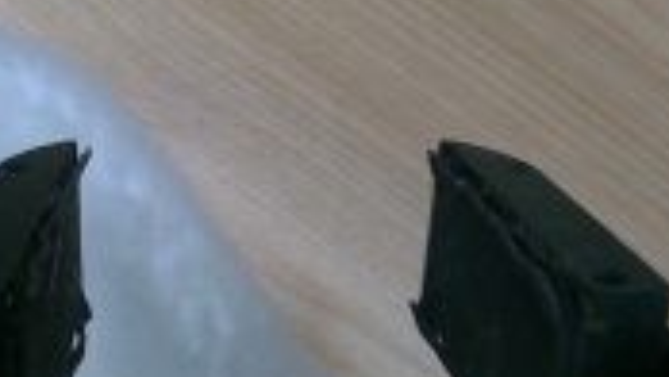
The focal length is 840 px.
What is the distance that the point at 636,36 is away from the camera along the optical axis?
188 mm

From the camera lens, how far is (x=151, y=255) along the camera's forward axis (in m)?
0.160

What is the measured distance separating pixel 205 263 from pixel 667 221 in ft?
0.301

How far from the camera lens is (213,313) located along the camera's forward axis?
16.0 cm

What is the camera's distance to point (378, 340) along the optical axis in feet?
0.539

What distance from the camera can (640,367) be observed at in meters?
0.075

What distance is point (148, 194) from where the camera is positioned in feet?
0.532

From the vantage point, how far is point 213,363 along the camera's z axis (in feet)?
0.518

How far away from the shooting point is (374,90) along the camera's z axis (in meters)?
0.176

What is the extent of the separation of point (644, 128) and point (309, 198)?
0.070 m

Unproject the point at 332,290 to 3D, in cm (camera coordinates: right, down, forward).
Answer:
(-0.1, 2.0, 16.5)

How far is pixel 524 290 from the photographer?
3.28 inches

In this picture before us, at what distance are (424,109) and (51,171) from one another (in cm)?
10.0

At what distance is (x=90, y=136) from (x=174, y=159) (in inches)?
0.69

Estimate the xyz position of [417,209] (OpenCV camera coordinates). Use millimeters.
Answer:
(16, 4, 171)

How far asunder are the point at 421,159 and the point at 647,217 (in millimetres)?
46

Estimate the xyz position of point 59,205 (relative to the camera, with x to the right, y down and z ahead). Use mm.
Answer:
(-29, 2, 85)
